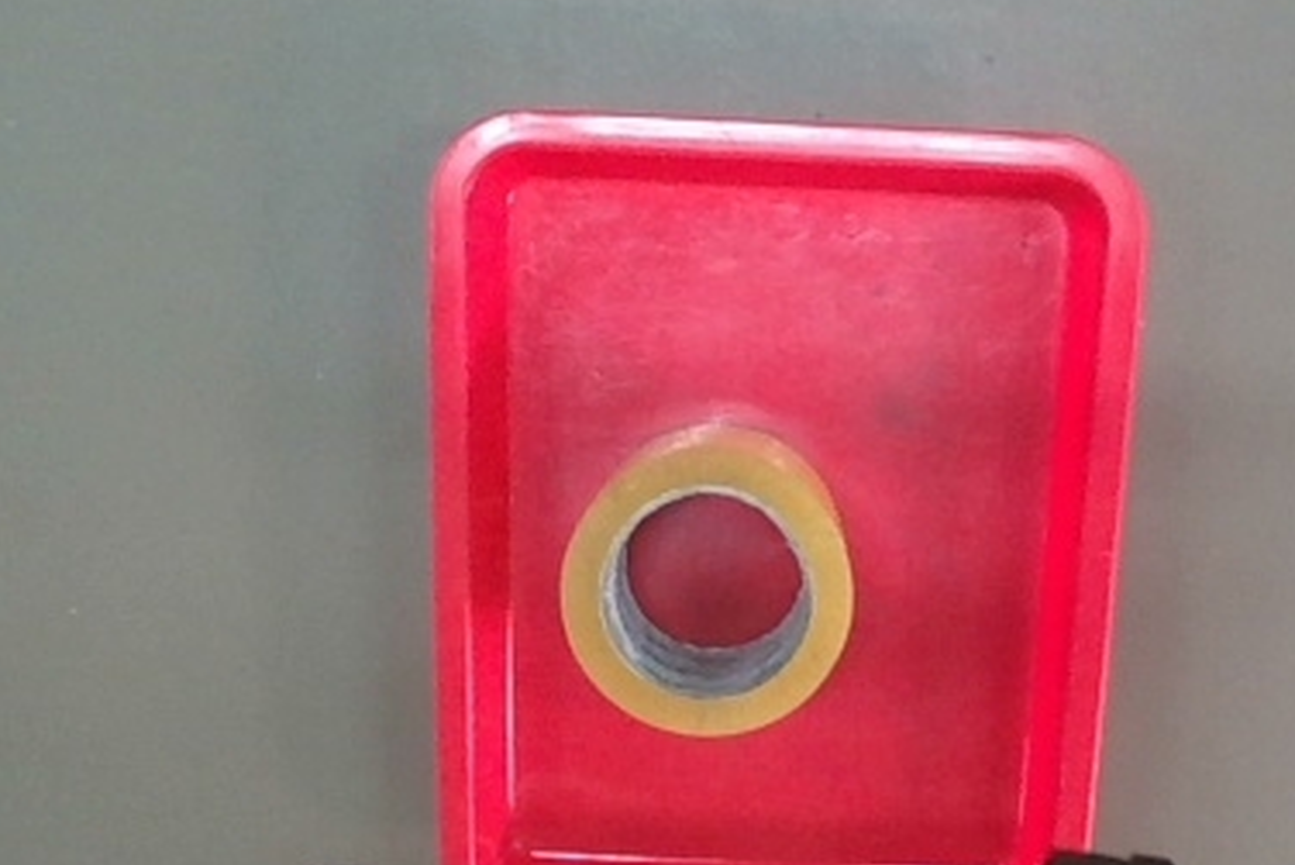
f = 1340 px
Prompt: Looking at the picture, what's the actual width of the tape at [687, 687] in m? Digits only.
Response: 0.108

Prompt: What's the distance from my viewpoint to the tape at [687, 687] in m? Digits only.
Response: 0.515

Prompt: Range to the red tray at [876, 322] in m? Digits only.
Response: 0.528

